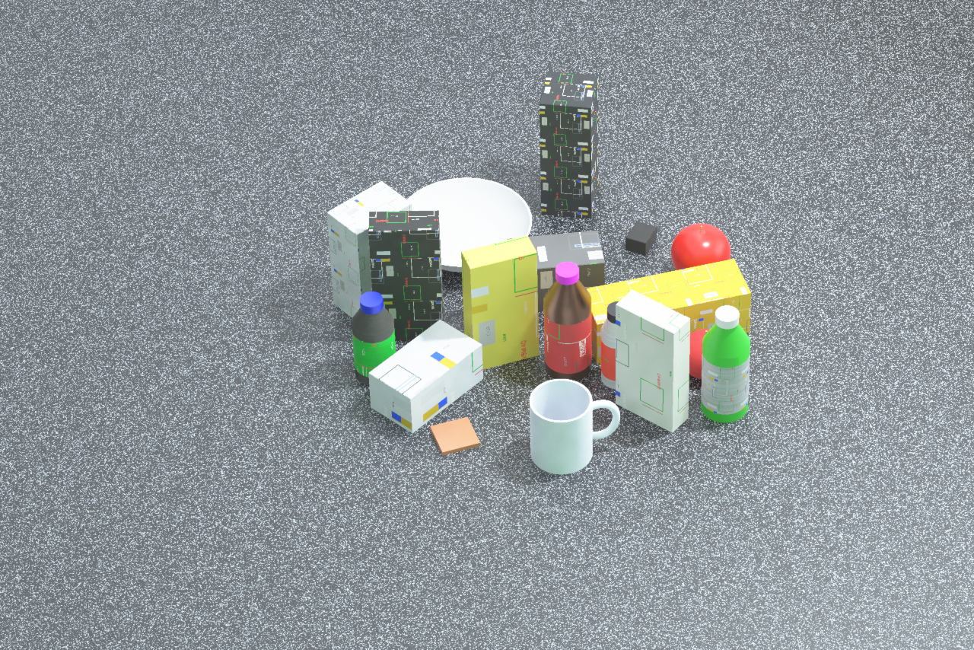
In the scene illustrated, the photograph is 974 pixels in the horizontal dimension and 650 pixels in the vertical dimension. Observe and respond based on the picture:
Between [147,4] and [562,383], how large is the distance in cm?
110.7

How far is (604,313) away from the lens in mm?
4498

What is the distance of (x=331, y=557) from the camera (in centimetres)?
428.5

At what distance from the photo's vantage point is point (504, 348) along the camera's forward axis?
14.814 feet

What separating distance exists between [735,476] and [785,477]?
0.208ft

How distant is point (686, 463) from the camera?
14.409 ft

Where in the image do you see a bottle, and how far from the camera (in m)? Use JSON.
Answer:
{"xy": [568, 326], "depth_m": 4.440}

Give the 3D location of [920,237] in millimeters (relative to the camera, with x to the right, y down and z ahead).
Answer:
(590, -119, 4700)

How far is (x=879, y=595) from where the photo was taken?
4.215 metres

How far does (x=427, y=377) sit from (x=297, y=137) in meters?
0.602

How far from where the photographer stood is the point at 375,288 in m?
4.512

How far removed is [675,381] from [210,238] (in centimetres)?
74.1

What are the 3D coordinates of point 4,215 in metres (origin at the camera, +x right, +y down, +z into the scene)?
(-0.669, -0.151, 4.782)

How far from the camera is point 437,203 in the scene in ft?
15.563

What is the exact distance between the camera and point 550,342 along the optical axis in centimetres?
447.4

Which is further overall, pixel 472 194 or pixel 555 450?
pixel 472 194

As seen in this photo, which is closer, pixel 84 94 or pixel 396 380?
pixel 396 380
